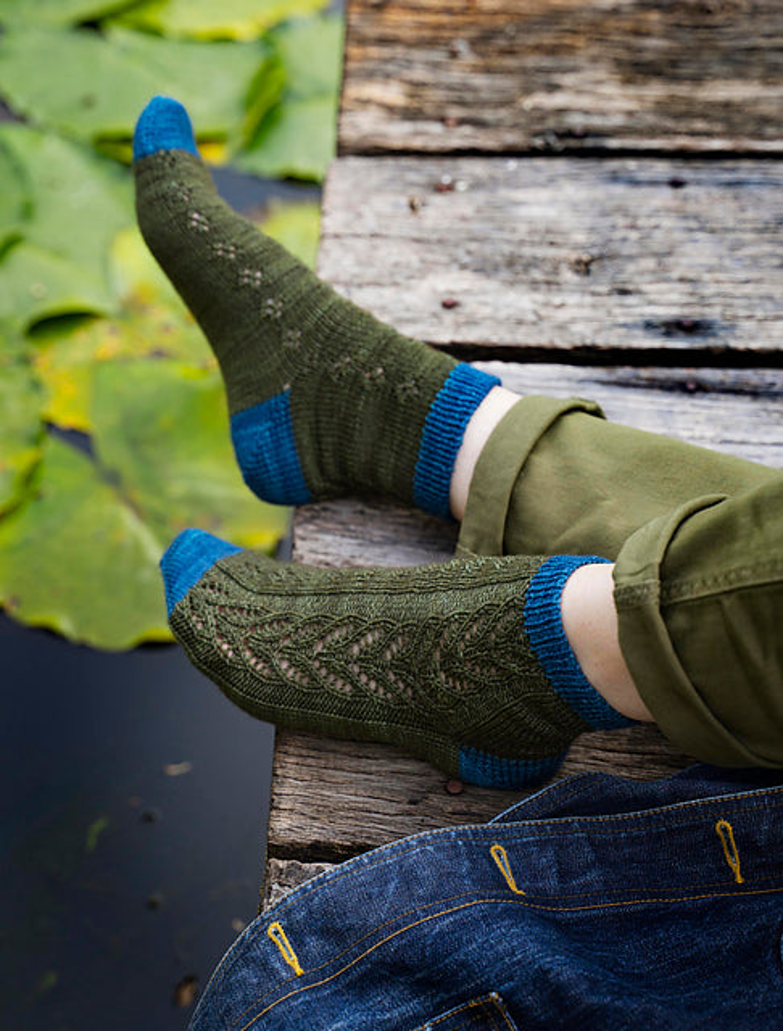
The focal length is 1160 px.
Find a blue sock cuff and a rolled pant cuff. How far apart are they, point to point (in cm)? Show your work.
Blue sock cuff: at (559, 643), depth ≈ 60.0 cm
Rolled pant cuff: at (662, 653), depth ≈ 55.3 cm
Difference across the image ≈ 4.2 cm
Depth difference = 60.0 - 55.3 = 4.7 cm
Straight-line distance = √(difference across the image² + depth difference²) = √(4.2² + 4.7²) = 6.3 cm
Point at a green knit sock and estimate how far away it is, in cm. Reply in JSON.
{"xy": [393, 653], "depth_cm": 67.2}
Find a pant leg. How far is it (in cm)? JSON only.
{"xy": [584, 480], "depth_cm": 68.9}
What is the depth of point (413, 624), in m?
0.662
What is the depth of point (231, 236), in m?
0.824
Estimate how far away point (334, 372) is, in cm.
77.9
